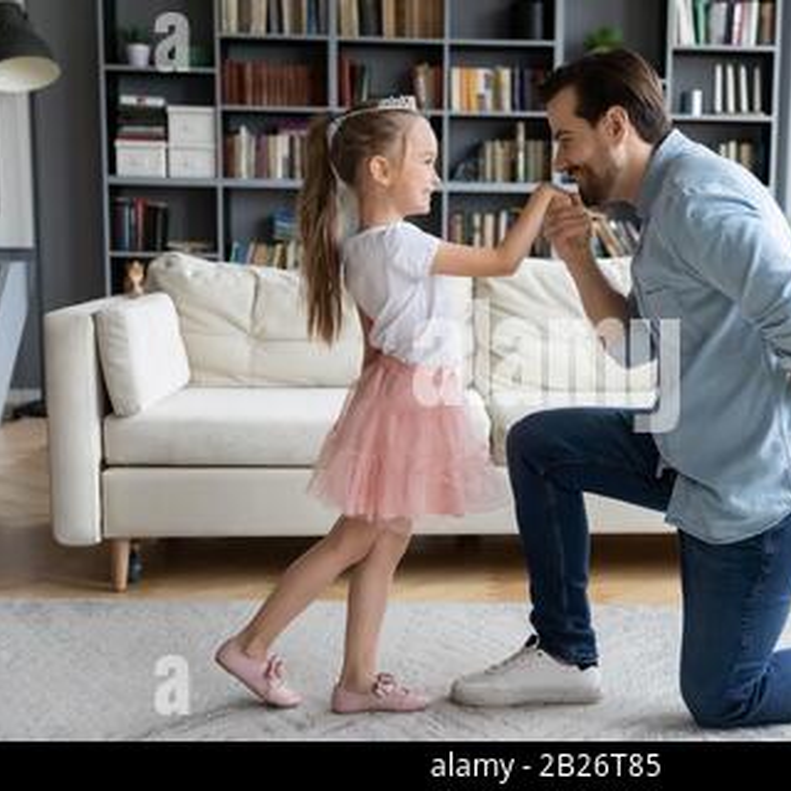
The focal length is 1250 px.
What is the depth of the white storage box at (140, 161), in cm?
547.7
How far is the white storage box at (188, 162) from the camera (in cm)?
552.3
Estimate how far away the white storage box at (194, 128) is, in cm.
550.0
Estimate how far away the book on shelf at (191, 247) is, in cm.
569.5
